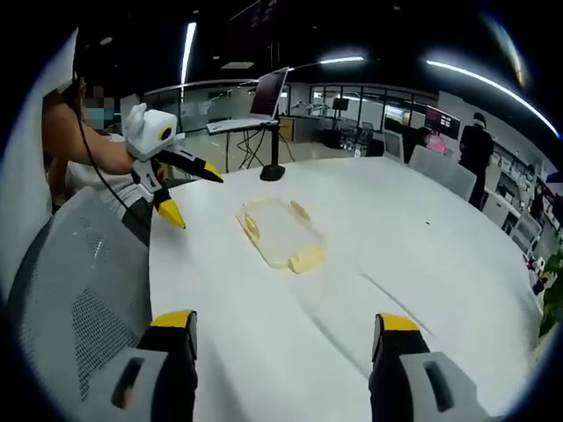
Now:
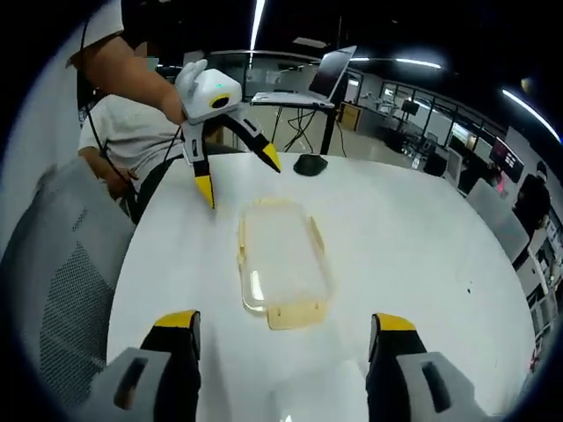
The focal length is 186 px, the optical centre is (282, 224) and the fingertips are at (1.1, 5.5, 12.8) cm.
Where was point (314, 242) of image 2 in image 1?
[299, 217]
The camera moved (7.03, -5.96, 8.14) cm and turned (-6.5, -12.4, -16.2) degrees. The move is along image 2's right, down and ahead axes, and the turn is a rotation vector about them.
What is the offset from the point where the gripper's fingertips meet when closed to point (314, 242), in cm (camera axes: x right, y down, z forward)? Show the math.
Match in image 1: (299, 217)
Lens distortion: small
With the camera's turn undone = (299, 217) rotated by (6.5, 12.4, 16.2) degrees = (345, 206)
Disparity in y = 206 - 242 = -36 px
Pixels from centre = 206 - 224 = -18 px
Depth = (focal length * move down - pixels from centre * move ahead) / disparity = (186 * (-5.96) - (-18) * 8.14) / (-36) = (-1108.56 - (-146.52)) / (-36) = -962.04 / (-36) = 26.7 cm
Right of the camera = (x - centre x) * depth / focal length = (314 - 282) * 26.7 / 186 = 4.6 cm
Down from the camera = (y - centre y) * depth / focal length = (242 - 224) * 26.7 / 186 = 2.6 cm
Offset = (right, down, depth) - fingertips = (4.6, 2.6, 26.7) - (1.1, 5.5, 12.8) = (3.5, -2.9, 13.9) cm
Between the fingers? no
